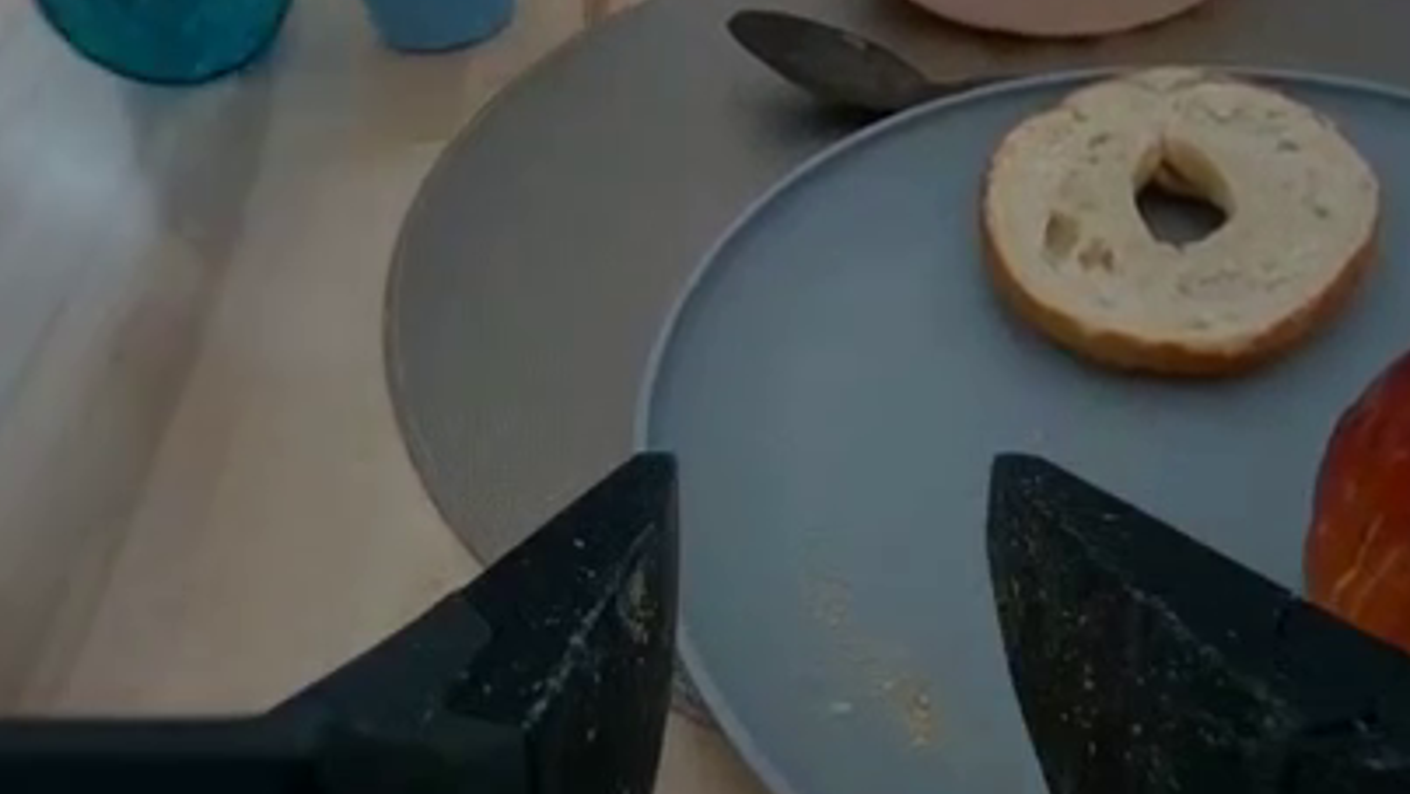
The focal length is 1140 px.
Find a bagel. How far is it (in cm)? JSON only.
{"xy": [1149, 306], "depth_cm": 26.4}
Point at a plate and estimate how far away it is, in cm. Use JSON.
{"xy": [848, 372], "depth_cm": 27.1}
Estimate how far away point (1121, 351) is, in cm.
26.0
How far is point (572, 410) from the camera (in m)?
0.281
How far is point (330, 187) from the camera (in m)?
0.371
